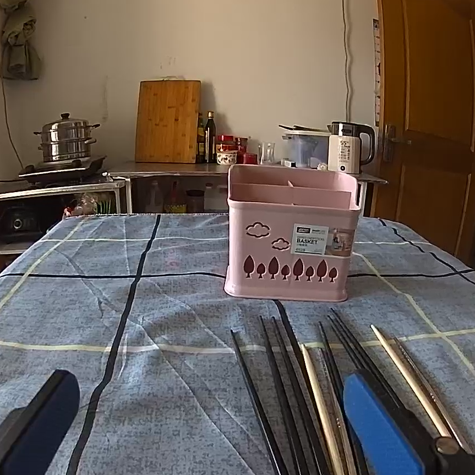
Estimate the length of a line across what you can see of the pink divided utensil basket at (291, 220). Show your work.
Physical span: about 13.9 cm
Edge pixels: (229, 230), (354, 237)
Apparent span = sqrt((354 - 229)^2 + (237 - 230)^2) = 125 px
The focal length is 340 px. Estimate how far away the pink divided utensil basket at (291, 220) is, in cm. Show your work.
Depth = focal length * physical span / apparent span = 340 * 13.9 / 125 = 37.8 cm
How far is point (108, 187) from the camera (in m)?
1.250
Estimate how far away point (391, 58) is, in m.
1.166
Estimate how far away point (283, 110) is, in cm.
159.6
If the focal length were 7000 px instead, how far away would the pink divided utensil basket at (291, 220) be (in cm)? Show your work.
Depth = focal length * physical span / apparent span = 7000 * 13.9 / 125 = 778.4 cm
